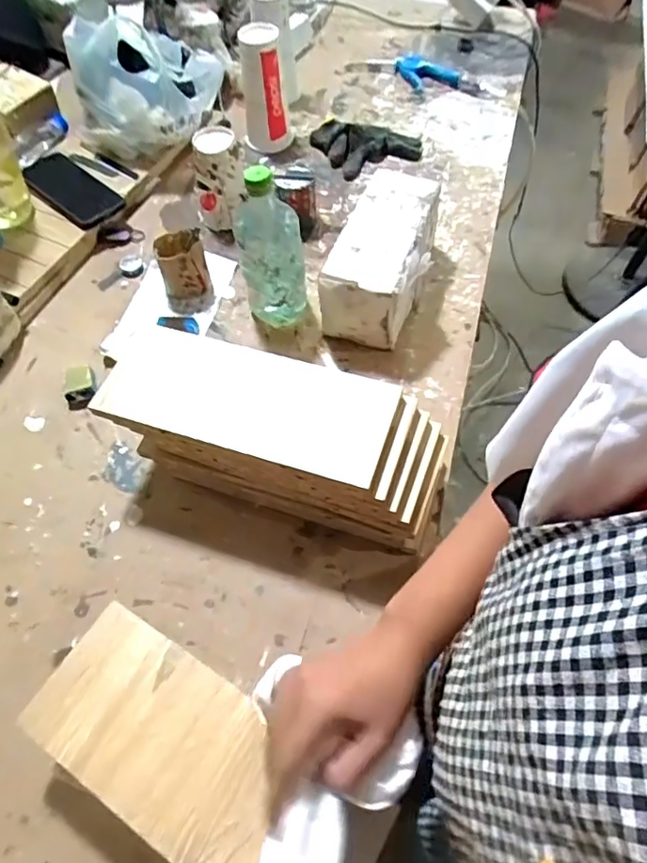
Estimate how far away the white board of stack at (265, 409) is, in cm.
58.0
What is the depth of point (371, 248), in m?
0.72
